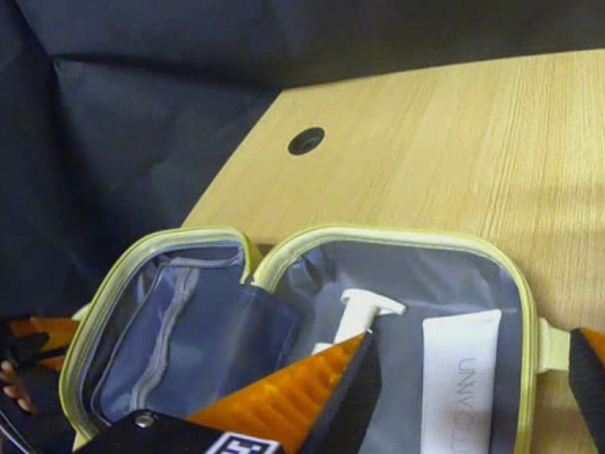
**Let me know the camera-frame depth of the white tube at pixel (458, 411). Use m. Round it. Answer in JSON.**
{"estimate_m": 0.24}

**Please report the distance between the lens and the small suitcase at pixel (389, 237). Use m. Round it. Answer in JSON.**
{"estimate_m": 0.30}

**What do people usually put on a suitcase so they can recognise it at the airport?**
A luggage tag

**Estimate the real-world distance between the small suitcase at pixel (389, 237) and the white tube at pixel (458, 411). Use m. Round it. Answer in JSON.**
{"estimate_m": 0.14}

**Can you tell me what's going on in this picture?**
A gripper with orange fingers is over an open, yellow-edged case holding white toiletry-like items on a table, with dark sheeting behind it.

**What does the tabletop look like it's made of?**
It looks like light wood or a wood-grain laminate.

